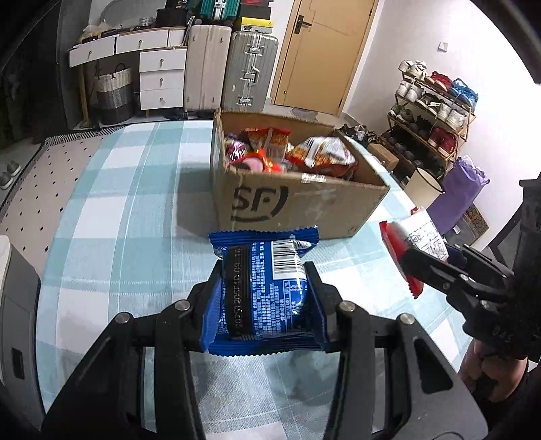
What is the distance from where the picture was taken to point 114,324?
56mm

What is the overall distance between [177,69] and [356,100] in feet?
6.970

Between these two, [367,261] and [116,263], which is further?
[367,261]

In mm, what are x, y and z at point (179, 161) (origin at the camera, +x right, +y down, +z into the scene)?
(-141, -86, 320)

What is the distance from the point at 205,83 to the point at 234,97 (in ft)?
0.846

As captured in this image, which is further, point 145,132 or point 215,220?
point 145,132

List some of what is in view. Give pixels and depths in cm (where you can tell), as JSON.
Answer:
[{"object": "shoe rack", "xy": [436, 112]}, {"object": "blue snack packet", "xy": [267, 291], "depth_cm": 9.1}, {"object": "door", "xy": [325, 54], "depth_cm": 176.7}, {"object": "open cardboard box", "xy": [298, 203]}]

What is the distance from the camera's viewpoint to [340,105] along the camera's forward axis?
7.721 feet

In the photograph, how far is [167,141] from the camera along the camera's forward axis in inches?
14.04

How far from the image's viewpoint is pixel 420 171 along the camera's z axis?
115.6 cm

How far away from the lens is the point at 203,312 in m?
0.072

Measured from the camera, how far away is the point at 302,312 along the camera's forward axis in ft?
0.279

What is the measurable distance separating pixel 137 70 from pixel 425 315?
193.9 cm

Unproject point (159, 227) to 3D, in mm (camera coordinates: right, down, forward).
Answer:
(-125, 17, 225)

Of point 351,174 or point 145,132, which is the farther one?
point 145,132

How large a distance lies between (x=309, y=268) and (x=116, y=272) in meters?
0.195

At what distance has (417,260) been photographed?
112 mm

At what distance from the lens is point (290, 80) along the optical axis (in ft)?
6.362
